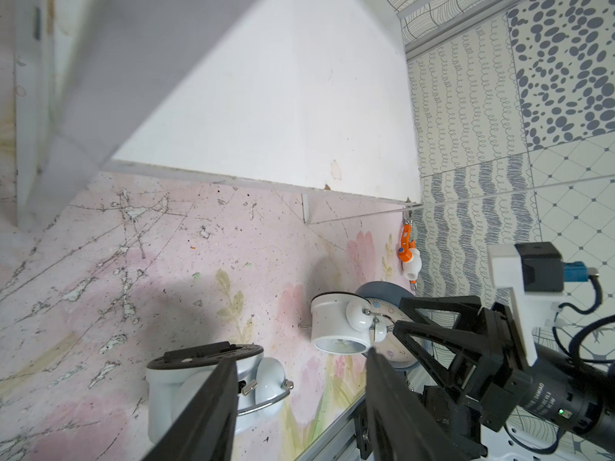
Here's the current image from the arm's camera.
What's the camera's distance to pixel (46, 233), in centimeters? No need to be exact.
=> Maybe 18 cm.
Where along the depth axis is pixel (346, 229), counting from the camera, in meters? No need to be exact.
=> 0.47 m.
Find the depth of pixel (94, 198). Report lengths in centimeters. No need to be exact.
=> The depth is 20 cm.
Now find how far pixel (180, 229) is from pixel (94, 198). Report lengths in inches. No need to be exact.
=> About 3 in, straight-line.
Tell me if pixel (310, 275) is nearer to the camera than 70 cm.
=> Yes
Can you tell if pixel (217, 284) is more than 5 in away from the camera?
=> Yes
